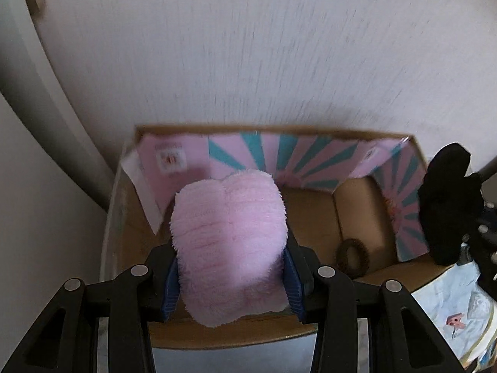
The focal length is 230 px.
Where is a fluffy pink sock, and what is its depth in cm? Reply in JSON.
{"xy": [230, 236], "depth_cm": 9.2}
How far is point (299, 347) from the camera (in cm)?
21.1
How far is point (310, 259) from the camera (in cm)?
8.6
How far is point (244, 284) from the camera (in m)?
0.089
